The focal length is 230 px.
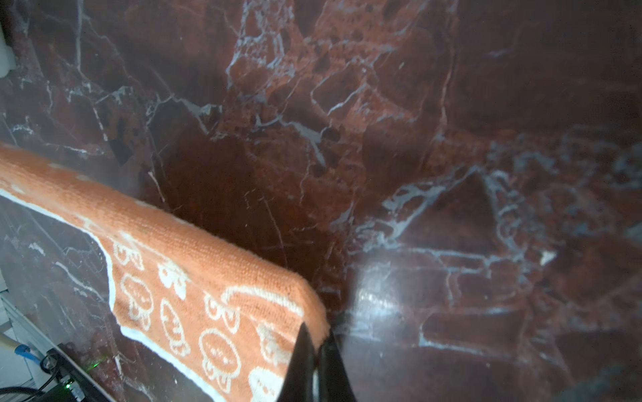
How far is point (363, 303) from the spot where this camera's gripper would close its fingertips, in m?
0.060

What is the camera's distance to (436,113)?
0.336 ft

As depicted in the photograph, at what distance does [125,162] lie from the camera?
20.4 cm

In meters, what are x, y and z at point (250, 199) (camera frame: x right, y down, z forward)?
(-0.044, -0.002, 0.158)

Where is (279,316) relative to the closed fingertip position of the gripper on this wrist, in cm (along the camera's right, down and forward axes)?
(-1.3, -0.7, -0.2)

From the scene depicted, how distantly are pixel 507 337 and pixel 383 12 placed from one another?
0.523ft

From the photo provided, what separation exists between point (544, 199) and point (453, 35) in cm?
7.5

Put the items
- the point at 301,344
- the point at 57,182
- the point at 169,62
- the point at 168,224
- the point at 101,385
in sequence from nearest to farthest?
the point at 301,344, the point at 168,224, the point at 57,182, the point at 169,62, the point at 101,385

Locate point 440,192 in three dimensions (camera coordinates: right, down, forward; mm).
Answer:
(62, -4, 110)

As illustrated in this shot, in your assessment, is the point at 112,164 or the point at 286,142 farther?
the point at 112,164

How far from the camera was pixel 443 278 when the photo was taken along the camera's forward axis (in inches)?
4.73

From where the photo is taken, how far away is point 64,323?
397 millimetres

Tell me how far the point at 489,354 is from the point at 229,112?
20.0cm

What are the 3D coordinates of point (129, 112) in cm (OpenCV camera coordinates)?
(-15.0, -6.9, 18.4)

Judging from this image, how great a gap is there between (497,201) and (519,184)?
10mm

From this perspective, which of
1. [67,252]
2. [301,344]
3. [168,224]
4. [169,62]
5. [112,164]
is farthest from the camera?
[67,252]

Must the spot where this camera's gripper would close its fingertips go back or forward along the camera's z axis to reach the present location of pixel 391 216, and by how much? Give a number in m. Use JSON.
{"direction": "forward", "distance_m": 0.028}

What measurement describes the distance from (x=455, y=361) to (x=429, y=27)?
6.38 inches

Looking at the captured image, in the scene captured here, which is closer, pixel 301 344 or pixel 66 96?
pixel 301 344

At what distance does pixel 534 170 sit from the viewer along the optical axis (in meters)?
0.094

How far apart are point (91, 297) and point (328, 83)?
420 millimetres

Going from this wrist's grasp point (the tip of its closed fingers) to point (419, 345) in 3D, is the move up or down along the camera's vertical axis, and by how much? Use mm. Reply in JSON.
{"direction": "down", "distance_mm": 30}

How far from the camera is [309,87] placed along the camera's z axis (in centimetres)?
12.2

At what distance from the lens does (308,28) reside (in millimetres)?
115

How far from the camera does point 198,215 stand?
0.603 feet

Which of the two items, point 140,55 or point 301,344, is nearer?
point 301,344

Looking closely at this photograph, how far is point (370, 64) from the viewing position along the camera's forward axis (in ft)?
0.354
